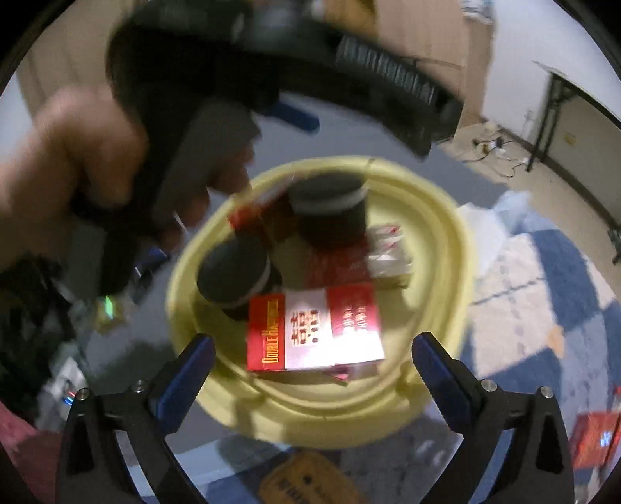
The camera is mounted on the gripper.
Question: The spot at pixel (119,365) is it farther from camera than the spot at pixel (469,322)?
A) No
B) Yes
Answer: B)

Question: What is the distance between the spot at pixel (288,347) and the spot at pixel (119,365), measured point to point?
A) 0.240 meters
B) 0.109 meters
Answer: A)

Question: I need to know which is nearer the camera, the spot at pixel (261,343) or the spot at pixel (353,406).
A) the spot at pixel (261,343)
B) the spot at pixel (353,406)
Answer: B)

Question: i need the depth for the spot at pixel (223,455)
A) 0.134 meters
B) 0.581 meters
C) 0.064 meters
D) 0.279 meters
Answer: A)

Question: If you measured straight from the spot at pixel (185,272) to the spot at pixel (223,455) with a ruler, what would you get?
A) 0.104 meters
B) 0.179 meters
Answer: B)

